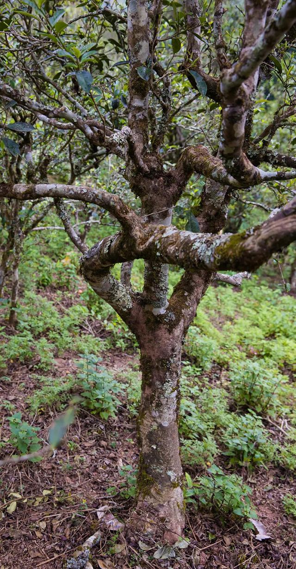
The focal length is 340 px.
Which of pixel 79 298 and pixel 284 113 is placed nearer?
pixel 284 113

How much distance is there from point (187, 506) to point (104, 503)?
59 centimetres

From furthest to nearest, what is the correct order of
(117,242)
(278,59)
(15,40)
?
1. (15,40)
2. (278,59)
3. (117,242)

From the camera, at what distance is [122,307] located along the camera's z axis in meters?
2.03

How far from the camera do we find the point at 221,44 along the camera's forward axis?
5.63 feet

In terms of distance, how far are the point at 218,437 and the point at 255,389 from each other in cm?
86

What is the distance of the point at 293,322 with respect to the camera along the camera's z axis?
6254 mm

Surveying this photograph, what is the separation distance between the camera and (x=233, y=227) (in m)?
10.3

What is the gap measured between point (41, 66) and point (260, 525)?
3855mm

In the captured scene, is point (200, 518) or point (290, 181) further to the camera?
point (290, 181)

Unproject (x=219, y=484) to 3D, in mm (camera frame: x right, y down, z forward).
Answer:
(498, 1390, 2365)

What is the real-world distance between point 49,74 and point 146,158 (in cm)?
252

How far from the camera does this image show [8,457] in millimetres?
2400

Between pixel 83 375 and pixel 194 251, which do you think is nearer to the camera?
pixel 194 251

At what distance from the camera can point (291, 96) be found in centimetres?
192

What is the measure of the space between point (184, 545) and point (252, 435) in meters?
1.32

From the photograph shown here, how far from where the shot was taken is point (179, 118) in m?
3.72

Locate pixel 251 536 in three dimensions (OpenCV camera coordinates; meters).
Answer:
(0.70, 1.69, 2.28)

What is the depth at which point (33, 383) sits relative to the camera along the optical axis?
3.31m

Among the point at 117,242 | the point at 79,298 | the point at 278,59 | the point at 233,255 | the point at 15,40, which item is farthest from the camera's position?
the point at 79,298

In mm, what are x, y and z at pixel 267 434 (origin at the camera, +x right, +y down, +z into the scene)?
(1159, 1448, 3287)

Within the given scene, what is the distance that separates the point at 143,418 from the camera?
211 centimetres

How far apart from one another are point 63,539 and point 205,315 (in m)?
4.28
